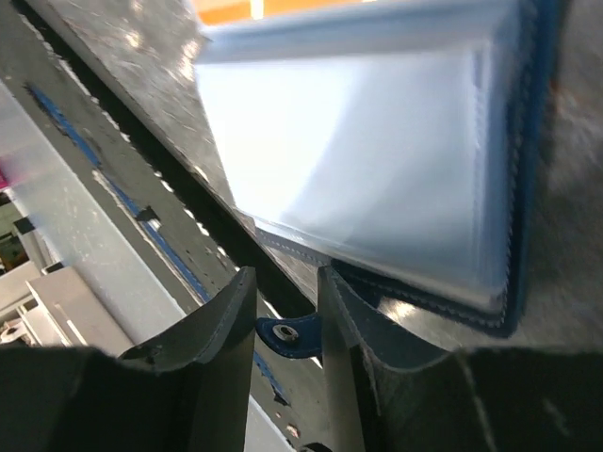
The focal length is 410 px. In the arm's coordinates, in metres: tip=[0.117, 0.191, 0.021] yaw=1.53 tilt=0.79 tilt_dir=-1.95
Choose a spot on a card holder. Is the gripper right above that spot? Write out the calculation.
Card holder: pixel (374, 108)
Spot straight below the gripper: (310, 257)
Offset right in the picture ≈ 0.028 m
Offset up in the picture ≈ 0.070 m
Picture right, in the arm's axes = (cos(yaw), sin(yaw)) = (cos(1.53), sin(1.53)) = (0.041, 0.999)
Picture up, in the arm's axes = (-sin(yaw), cos(yaw)) = (-0.999, 0.041)
Move = offset right × picture right + offset up × picture up = 0.028 × (0.041, 0.999) + 0.070 × (-0.999, 0.041) = (-0.069, 0.031) m
New position = tip + move = (0.117, 0.191) + (-0.069, 0.031) = (0.048, 0.222) m
Distance to move = √((-0.069)² + 0.031²) = 0.076 m
Lined up (within 0.02 m)? 0.076 ≥ 0.02, so no
